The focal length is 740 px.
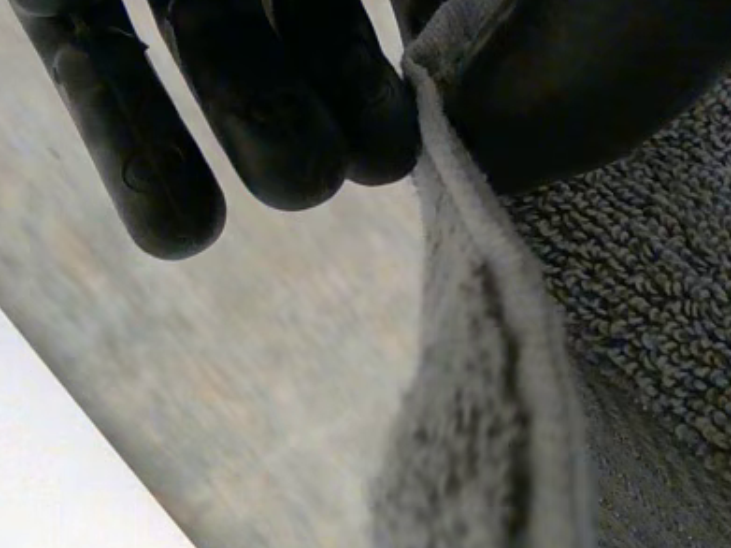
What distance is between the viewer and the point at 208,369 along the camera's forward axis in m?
0.673

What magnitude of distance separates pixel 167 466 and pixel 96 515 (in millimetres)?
109

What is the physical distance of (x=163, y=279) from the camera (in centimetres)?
66.5

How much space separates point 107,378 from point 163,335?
6.4 centimetres

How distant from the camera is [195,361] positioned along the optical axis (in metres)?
0.672

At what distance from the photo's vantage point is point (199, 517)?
685 millimetres

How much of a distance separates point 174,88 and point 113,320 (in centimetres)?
21.4

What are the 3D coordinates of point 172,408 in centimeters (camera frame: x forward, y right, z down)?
(67.6, -17.4, 12.2)

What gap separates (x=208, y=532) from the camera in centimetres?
68.6

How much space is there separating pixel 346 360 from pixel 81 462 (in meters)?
0.235

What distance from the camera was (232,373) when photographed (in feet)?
2.208

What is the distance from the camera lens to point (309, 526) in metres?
0.686

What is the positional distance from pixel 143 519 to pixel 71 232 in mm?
255

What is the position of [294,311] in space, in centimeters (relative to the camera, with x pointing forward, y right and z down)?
(66.8, -6.4, 3.3)

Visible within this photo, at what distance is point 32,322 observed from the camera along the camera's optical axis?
667mm

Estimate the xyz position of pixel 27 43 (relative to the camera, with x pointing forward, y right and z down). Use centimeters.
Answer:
(64.1, -29.6, -20.2)

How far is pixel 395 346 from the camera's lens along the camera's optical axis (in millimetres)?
671

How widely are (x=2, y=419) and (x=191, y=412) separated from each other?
166mm
